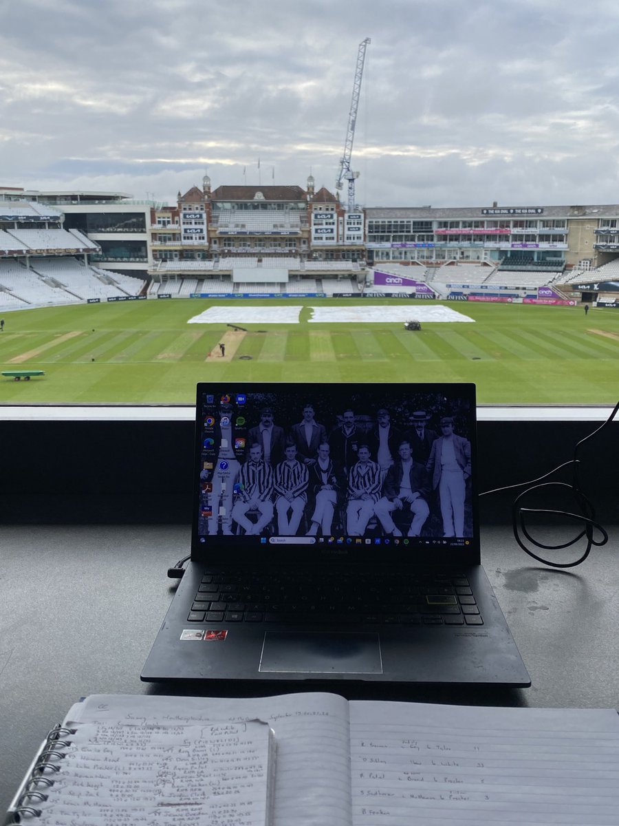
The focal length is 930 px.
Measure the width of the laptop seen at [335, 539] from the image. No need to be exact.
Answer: 319 mm wide.
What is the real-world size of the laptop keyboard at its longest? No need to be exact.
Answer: around 289 mm
